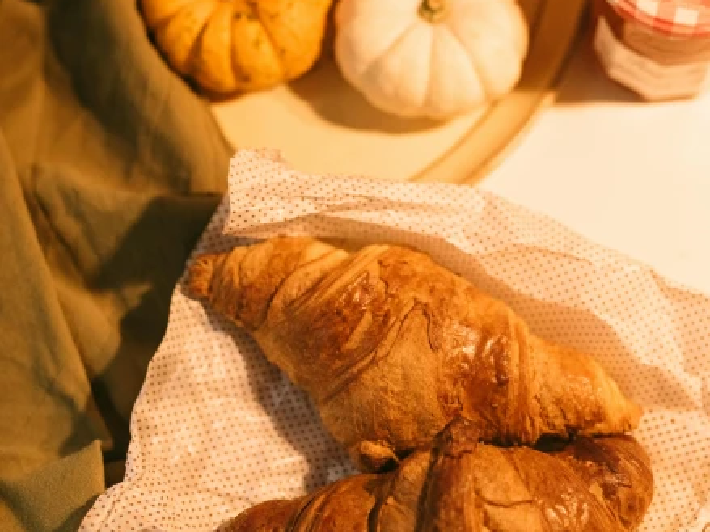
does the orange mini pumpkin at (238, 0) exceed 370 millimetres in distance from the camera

Yes

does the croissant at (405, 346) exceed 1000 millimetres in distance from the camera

No

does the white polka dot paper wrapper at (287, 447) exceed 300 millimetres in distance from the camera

Yes

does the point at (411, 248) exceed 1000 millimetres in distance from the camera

No

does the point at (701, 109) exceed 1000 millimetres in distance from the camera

No

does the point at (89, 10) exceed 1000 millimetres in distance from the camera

No

